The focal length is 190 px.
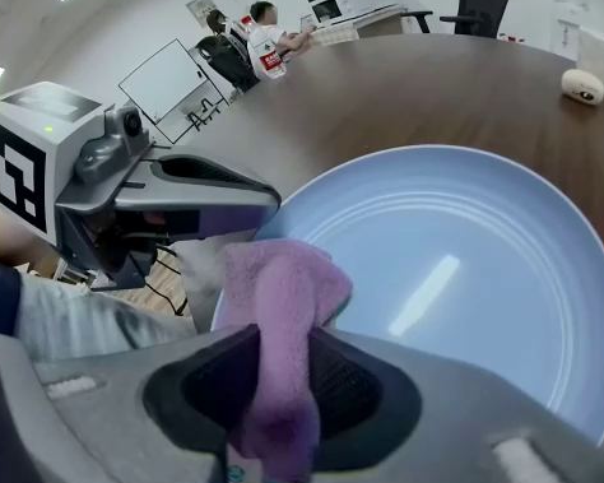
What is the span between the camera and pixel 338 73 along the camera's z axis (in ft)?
1.146

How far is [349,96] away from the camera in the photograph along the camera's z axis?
27.3 cm

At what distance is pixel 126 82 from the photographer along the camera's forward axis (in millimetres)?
1748

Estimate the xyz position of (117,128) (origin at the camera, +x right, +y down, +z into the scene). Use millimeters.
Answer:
(-137, -86, 93)

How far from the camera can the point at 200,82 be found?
246.2 cm

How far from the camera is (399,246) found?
13.3cm

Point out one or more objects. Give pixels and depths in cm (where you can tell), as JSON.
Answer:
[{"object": "pale blue plate", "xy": [479, 255]}, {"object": "purple cloth", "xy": [279, 293], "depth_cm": 10.8}, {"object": "dark wooden table", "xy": [444, 91]}]

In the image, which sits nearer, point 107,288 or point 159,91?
point 107,288

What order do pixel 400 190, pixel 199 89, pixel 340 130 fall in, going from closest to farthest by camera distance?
1. pixel 400 190
2. pixel 340 130
3. pixel 199 89

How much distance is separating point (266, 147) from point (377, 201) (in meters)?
0.217

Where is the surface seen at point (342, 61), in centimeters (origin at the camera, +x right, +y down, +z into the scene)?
(11.8, -46.6, 38.8)

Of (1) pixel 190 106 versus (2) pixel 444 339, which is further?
(1) pixel 190 106

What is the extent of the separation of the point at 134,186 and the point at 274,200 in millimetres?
97

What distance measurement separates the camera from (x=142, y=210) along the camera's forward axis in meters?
0.091

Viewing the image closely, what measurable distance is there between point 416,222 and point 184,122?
12.932 ft

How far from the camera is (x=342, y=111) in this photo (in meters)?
0.256

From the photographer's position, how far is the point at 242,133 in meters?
0.372

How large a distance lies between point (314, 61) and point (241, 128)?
0.378 metres
